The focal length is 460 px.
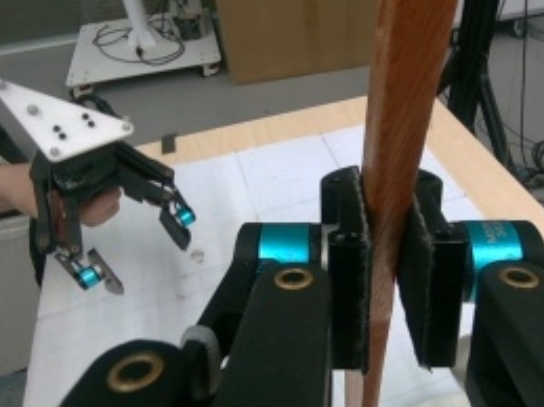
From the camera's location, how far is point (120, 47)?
89.59 inches

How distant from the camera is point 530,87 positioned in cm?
188.7

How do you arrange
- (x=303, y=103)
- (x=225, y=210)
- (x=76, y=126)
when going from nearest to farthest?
(x=76, y=126) < (x=225, y=210) < (x=303, y=103)

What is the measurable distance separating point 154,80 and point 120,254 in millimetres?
1775

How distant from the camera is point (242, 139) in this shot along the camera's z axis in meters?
0.72

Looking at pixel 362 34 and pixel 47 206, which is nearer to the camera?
pixel 47 206

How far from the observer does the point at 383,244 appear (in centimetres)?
9.2

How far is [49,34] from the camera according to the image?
8.283 feet

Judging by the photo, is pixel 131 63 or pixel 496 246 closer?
pixel 496 246

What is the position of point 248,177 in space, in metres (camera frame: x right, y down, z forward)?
(-0.029, -0.036, 0.633)

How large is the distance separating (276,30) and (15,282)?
1.33 m

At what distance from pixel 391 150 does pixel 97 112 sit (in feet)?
1.06

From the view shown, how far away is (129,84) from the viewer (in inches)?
85.45

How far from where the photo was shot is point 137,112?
1.99 meters

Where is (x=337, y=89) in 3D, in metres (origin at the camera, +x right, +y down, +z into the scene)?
(0.287, -0.502, 1.965)

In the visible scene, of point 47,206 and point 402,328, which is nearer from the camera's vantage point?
point 47,206

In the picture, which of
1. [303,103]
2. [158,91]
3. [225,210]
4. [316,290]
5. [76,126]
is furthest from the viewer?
[158,91]

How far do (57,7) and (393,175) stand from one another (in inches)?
110.09

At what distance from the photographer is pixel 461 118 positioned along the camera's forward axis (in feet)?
5.06

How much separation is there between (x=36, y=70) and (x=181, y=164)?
6.831ft

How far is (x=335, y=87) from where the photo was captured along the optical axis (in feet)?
6.48

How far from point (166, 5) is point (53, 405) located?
2.38 metres

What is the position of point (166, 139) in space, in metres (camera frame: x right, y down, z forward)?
(-0.165, -0.103, 0.753)
